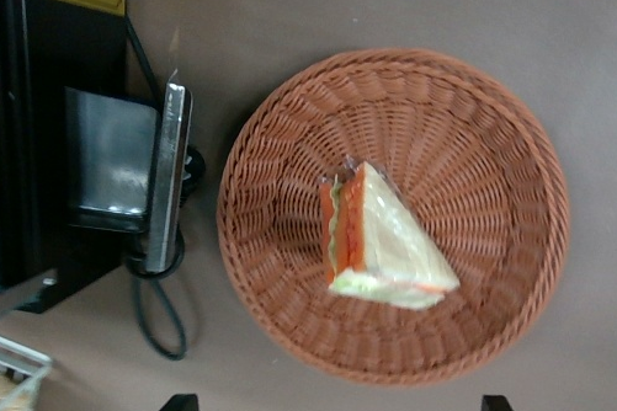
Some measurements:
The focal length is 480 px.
object width the basket ... 0.288 metres
camera depth of the basket ... 0.415 metres
